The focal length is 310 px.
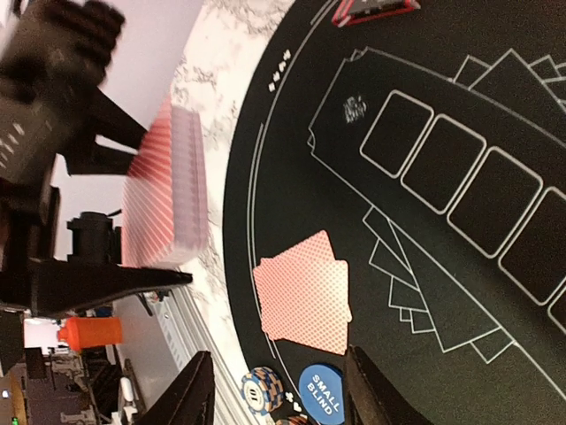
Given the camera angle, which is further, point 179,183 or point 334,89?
point 334,89

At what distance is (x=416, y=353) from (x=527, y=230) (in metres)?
0.088

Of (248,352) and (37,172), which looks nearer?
(37,172)

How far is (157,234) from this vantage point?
0.352 feet

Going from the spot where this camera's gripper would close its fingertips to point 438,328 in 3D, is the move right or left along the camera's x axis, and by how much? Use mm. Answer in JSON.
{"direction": "right", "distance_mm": 85}

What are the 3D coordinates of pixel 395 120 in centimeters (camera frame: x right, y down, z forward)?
(7.1, -5.3, 16.7)

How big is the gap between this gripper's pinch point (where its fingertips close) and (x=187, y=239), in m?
0.053

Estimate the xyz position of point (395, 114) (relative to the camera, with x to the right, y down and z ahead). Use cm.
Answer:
(7.2, -5.7, 16.7)

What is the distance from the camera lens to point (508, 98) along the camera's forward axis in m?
0.114

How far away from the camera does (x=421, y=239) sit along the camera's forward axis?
151 mm

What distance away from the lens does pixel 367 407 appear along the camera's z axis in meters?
0.068

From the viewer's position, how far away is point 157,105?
56.1cm

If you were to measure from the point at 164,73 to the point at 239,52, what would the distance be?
283mm

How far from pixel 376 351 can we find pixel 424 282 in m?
0.054

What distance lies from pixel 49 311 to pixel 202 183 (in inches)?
3.05

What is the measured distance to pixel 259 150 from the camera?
0.267 m

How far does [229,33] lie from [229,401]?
43.7 centimetres

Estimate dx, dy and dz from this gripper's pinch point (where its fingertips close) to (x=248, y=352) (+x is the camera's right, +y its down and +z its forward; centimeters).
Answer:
(-2.6, 7.9, 16.6)

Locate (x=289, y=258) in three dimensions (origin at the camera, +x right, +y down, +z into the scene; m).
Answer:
(0.010, 0.037, 0.228)

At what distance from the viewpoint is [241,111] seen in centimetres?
29.6

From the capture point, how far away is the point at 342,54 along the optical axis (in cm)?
19.9

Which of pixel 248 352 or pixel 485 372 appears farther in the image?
pixel 248 352

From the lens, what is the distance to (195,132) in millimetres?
120

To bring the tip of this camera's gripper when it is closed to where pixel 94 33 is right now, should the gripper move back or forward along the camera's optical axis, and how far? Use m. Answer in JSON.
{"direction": "back", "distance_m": 0.046}

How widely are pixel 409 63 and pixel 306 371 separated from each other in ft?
0.716

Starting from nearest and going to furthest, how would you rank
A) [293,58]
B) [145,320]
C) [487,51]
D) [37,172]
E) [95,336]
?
[37,172] → [487,51] → [293,58] → [145,320] → [95,336]

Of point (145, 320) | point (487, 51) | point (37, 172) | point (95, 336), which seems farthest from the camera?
point (95, 336)
